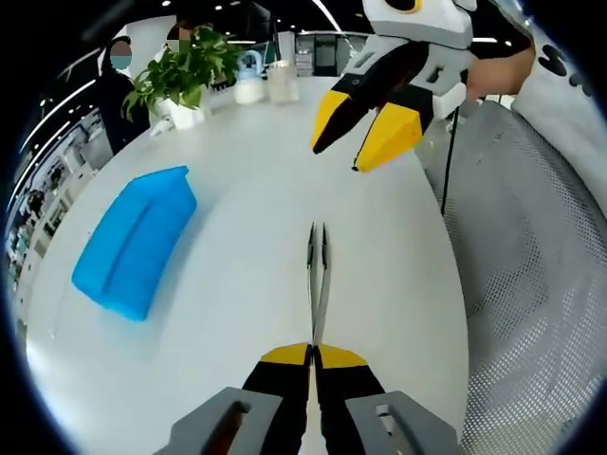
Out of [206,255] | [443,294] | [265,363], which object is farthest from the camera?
[206,255]

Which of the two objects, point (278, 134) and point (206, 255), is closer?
point (206, 255)

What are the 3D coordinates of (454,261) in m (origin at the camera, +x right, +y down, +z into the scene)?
(0.149, 0.019, 0.171)

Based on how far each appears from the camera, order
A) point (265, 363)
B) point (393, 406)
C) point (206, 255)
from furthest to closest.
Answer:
point (206, 255), point (265, 363), point (393, 406)

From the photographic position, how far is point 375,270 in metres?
0.168

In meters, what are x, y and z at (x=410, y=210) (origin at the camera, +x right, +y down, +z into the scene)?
(0.114, -0.037, 0.212)

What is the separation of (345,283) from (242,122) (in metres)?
0.435

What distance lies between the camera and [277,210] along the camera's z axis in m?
0.210

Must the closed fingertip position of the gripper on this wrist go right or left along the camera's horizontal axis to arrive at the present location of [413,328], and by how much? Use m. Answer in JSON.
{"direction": "right", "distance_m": 0.077}

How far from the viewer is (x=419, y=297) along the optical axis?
0.151 metres

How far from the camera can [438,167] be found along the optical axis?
25.1 centimetres

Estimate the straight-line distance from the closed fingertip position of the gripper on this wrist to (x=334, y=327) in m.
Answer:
0.028

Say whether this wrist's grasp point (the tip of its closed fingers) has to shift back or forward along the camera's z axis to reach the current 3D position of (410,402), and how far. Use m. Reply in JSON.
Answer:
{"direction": "back", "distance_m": 0.068}

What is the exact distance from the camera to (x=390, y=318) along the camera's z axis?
142mm

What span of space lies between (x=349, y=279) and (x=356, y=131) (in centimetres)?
30.6

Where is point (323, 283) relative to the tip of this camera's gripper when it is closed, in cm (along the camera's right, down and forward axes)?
(0.6, -2.5, 4.6)

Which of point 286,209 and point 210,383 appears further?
point 286,209

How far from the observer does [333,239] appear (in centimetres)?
18.8

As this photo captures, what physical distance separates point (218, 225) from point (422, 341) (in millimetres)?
225

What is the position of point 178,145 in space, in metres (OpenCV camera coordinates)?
(-0.314, -0.229, 0.353)

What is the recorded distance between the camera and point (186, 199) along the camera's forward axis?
0.194 meters

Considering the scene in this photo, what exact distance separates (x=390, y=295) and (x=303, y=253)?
0.277 feet

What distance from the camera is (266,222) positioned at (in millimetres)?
202

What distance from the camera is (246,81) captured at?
0.480 m

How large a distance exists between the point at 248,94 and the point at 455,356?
0.789m

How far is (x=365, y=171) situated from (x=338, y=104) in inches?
2.07

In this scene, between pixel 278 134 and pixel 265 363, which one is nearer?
pixel 265 363
